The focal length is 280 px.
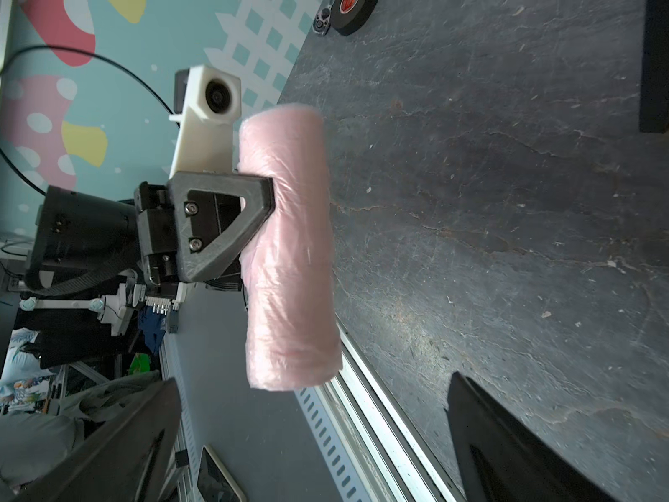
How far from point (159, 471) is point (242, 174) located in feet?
0.418

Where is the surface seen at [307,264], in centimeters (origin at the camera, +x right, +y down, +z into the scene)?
(-1.4, 0.6, 14.1)

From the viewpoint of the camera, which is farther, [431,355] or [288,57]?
[288,57]

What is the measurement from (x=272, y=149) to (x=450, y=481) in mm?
314

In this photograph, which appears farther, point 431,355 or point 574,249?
point 431,355

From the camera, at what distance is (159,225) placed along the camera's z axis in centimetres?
18.0

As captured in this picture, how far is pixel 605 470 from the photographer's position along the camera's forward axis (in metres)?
0.216

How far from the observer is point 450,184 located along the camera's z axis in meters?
0.315

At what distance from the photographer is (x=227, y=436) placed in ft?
1.696

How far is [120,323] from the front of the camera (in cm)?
107.7

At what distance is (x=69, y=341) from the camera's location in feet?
4.082

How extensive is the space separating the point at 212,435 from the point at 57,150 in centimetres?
58.2

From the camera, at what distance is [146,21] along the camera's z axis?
1.434 feet

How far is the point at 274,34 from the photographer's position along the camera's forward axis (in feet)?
1.832

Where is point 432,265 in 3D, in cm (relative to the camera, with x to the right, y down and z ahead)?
(10.4, 1.3, 31.6)

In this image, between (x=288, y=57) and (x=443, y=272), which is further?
(x=288, y=57)

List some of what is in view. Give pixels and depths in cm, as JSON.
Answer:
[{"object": "pink roll", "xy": [287, 243], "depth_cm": 13.8}]

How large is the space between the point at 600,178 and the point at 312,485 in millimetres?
436
